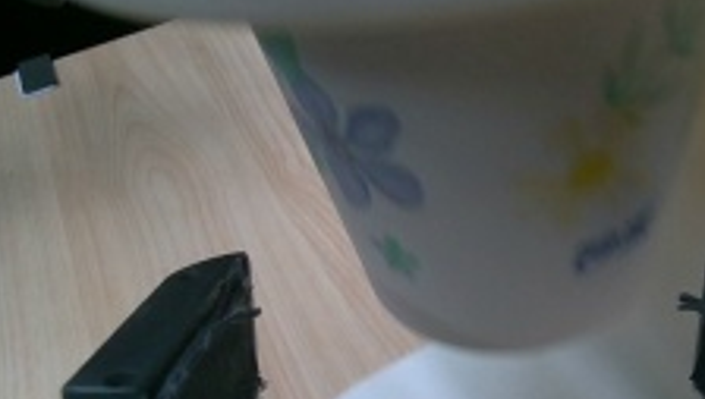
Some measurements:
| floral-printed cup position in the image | (495,183) |
